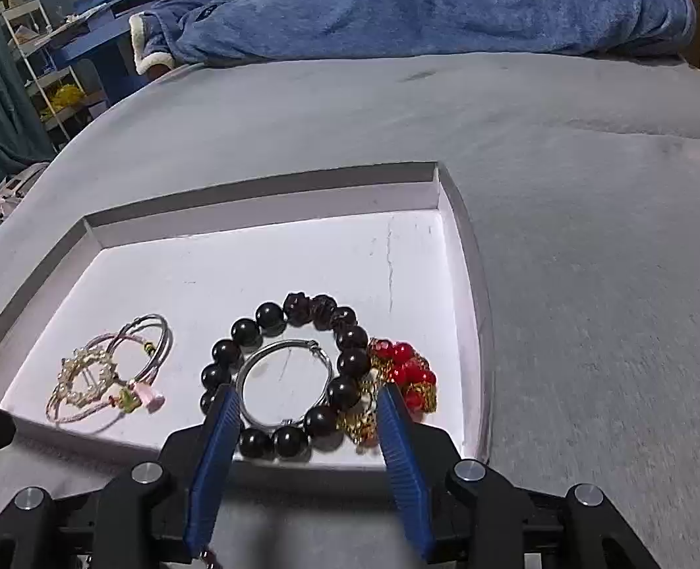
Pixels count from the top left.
- What depth would a depth sensor at the camera report for the spot at (193, 209)?
A. 4 inches
B. 18 inches
C. 7 inches
D. 11 inches
- D
- Pick the farther one: the shallow white tray at (243, 254) or the spot at (476, 76).
A. the spot at (476, 76)
B. the shallow white tray at (243, 254)
- A
- What depth does the camera see the spot at (196, 215) at?
A. 3 inches
B. 5 inches
C. 11 inches
- C
